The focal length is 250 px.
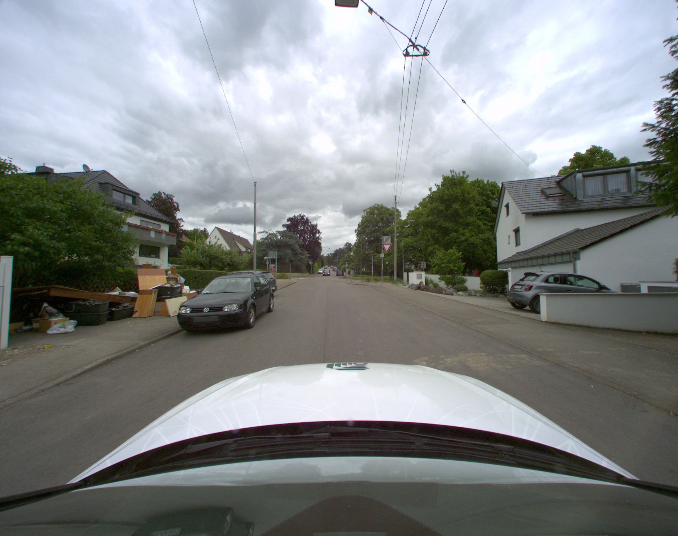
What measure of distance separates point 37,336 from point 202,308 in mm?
3475

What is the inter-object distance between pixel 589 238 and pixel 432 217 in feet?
67.4

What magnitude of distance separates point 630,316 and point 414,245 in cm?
3593

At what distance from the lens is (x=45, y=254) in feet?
18.3

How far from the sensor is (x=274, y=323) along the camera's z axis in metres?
7.26

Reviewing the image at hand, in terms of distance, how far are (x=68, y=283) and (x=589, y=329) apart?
47.5 feet

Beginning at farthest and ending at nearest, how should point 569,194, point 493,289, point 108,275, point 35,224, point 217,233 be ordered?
point 217,233 > point 493,289 > point 569,194 > point 108,275 > point 35,224

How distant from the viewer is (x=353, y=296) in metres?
13.7

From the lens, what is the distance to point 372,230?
57348 mm

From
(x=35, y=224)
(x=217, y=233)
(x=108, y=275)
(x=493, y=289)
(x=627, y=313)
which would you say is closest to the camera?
(x=35, y=224)

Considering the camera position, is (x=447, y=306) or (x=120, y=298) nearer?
(x=120, y=298)

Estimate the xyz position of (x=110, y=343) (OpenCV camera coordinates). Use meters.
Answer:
(-4.75, 1.55, 5.17)

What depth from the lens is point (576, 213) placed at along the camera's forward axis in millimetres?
16206

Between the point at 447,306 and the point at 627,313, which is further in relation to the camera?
the point at 447,306

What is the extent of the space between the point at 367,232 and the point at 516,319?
1960 inches

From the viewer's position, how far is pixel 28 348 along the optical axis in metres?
4.70

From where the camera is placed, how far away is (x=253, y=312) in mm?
6912

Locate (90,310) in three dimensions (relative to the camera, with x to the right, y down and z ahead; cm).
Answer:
(-662, 113, 662)

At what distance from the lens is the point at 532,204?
1724 cm

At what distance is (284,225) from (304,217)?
6136 millimetres

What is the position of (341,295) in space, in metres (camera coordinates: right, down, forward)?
(-0.15, 1.63, 14.41)

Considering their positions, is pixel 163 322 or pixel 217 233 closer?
pixel 163 322

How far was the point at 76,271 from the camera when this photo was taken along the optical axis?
7663mm
